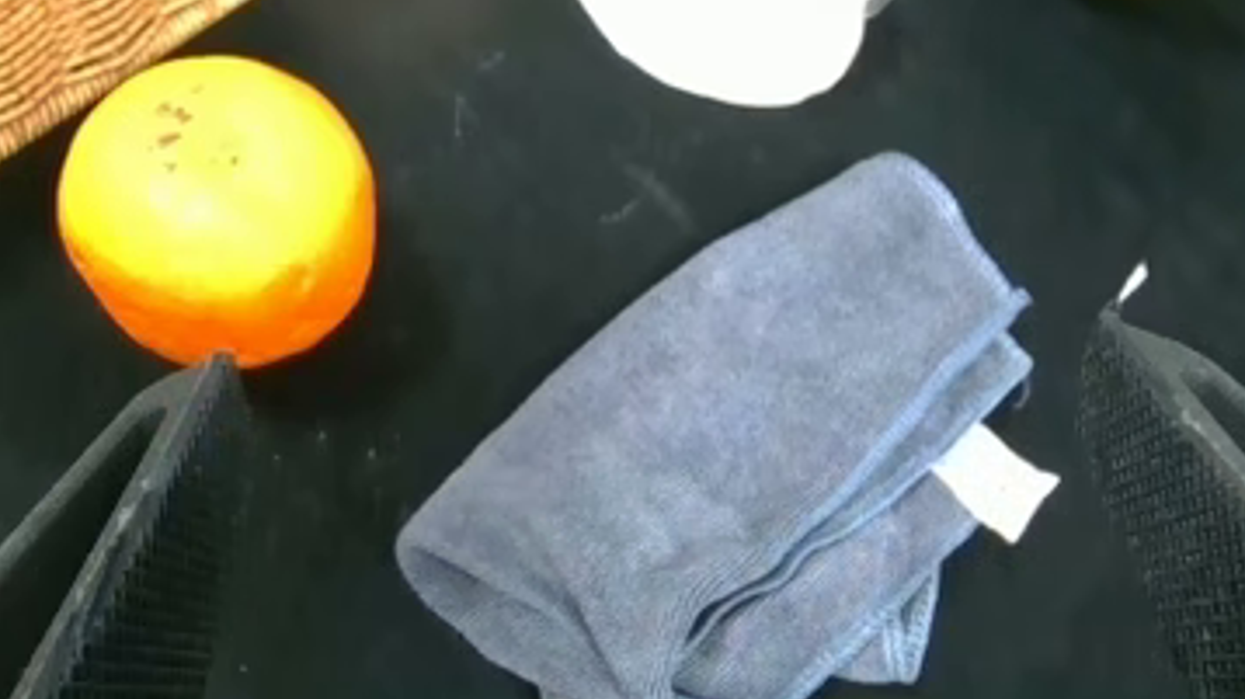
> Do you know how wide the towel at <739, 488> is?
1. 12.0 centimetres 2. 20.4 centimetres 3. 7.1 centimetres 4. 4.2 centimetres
1.
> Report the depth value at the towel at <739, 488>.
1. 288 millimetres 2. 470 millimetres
1.
